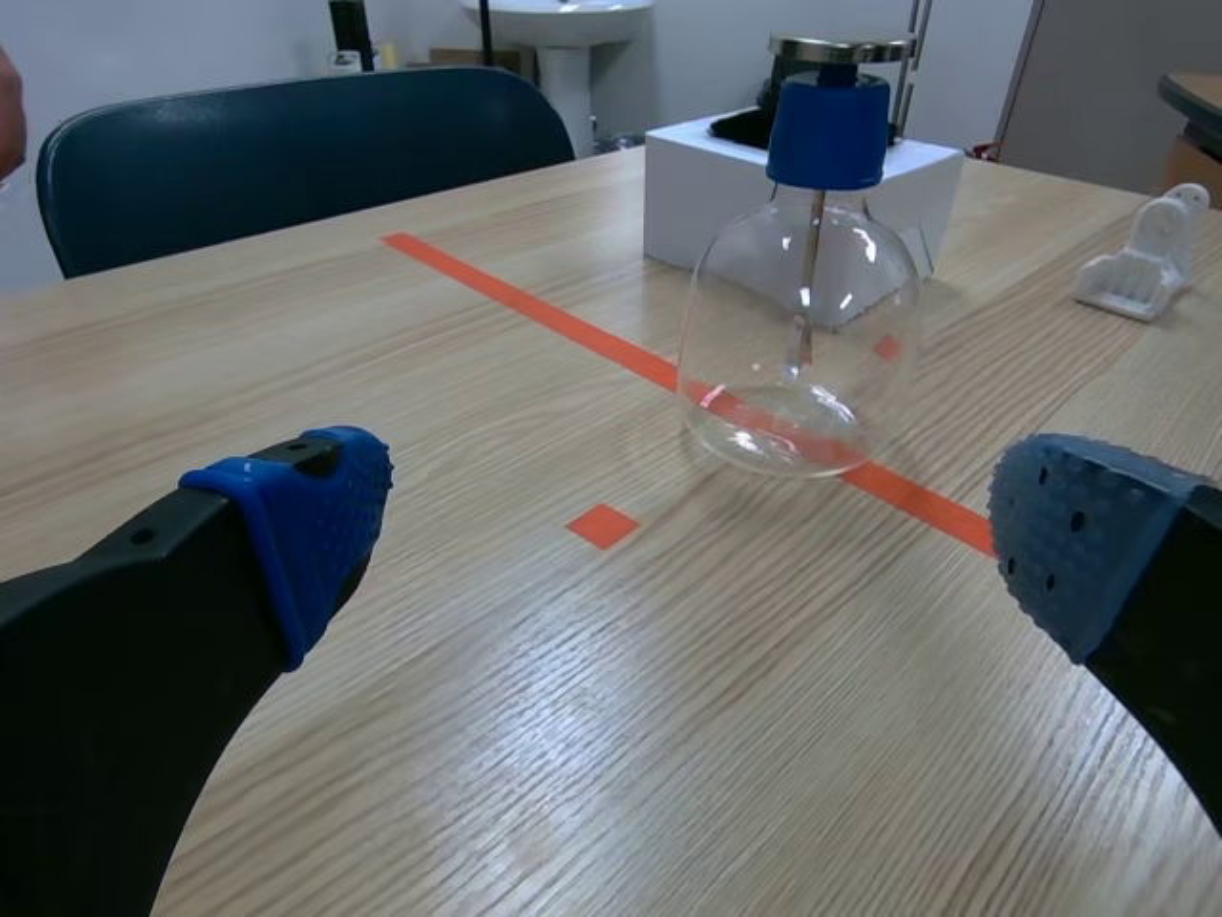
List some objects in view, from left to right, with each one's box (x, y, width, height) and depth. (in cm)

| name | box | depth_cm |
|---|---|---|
| dark blue chair | [36, 67, 537, 210] | 49.1 |
| white box | [643, 115, 321, 162] | 44.5 |
| clear glass bottle | [678, 189, 240, 287] | 26.4 |
| white plastic clip | [1073, 183, 138, 138] | 43.4 |

